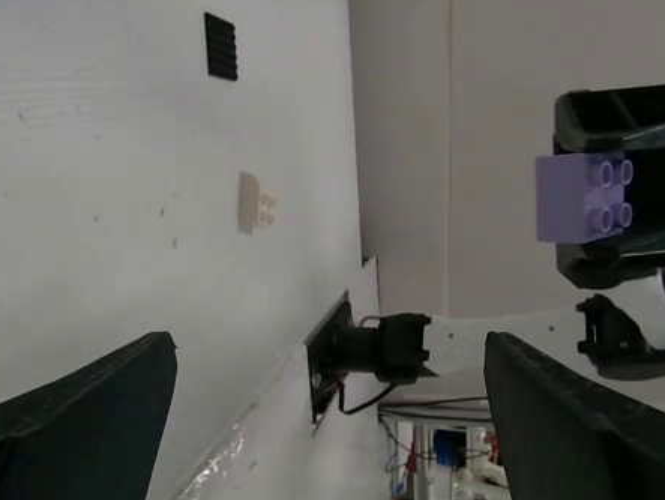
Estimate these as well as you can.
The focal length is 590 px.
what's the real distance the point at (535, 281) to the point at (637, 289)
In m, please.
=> 0.572 m
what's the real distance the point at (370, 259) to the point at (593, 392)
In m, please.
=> 0.932 m
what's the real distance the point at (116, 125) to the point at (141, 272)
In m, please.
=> 0.095 m
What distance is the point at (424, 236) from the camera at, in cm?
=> 104.2 cm
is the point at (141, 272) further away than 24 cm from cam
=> yes
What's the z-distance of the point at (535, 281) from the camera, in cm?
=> 101.4 cm
